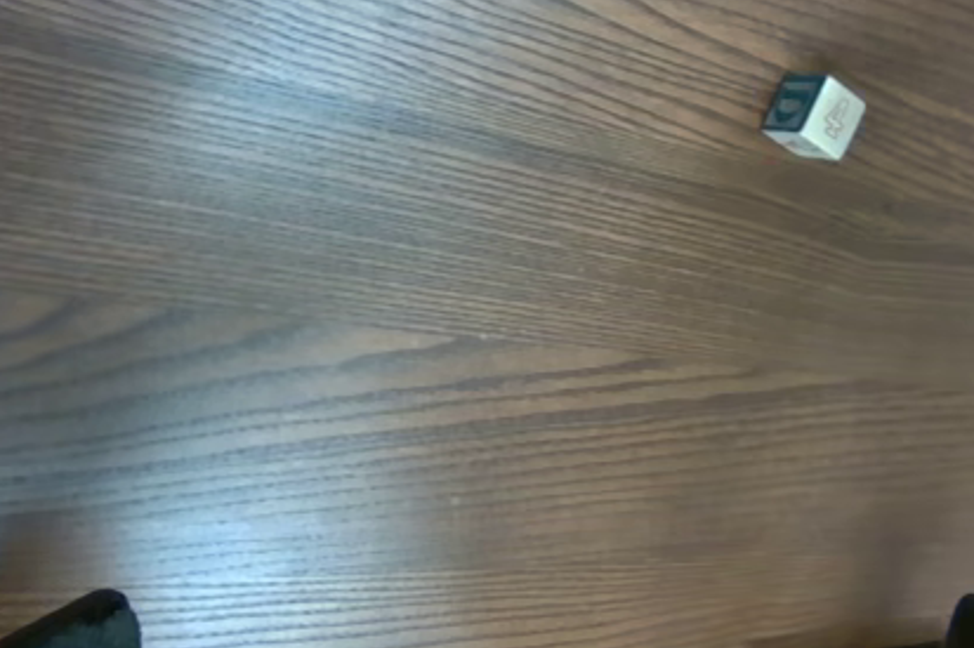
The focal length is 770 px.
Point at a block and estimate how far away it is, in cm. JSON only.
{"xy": [812, 123], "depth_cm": 35.6}
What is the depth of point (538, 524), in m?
0.40
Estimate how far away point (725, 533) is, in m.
0.46
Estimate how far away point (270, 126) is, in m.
0.29
